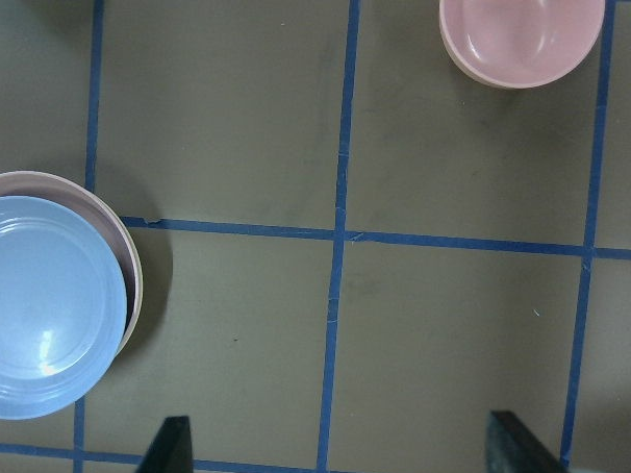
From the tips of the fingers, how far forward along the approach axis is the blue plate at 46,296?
About 0.318 metres.

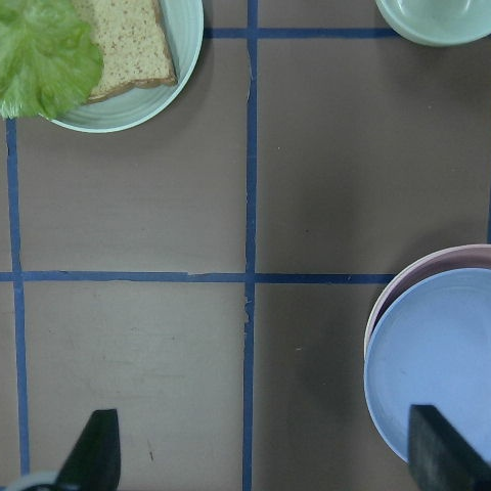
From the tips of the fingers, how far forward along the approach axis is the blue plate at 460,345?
About 0.319 metres.

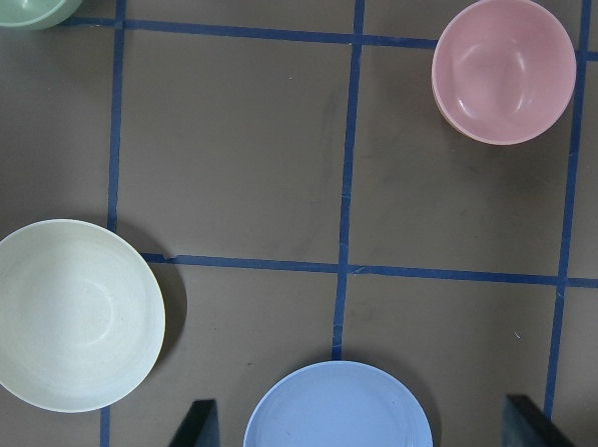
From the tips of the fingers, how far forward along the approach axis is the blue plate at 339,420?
About 0.331 metres.

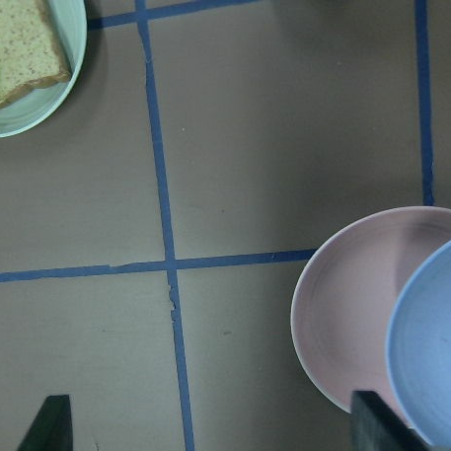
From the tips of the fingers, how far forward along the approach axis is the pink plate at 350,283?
About 0.268 metres.

